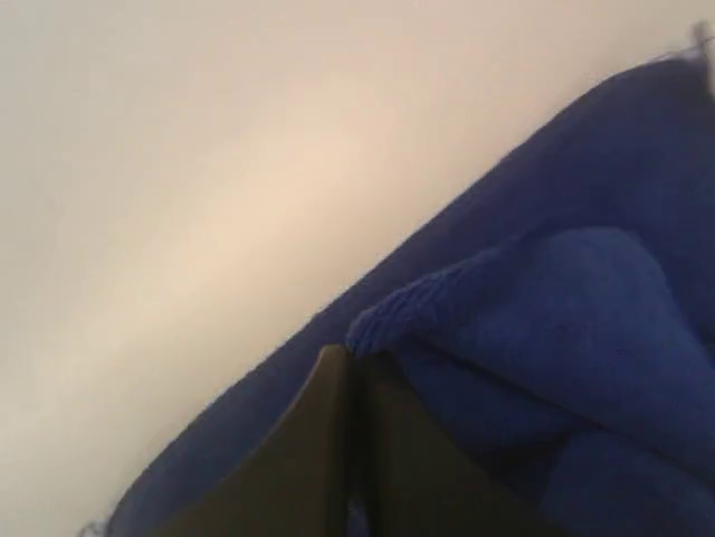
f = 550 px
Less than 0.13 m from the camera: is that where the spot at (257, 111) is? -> no
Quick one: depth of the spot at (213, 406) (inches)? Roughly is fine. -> 8 in or so.
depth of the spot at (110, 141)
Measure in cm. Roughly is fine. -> 24 cm, roughly.
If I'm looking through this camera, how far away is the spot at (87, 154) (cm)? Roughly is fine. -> 24 cm or so.
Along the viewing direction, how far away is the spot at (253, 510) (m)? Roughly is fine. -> Somewhere near 0.06 m.
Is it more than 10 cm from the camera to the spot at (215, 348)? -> yes
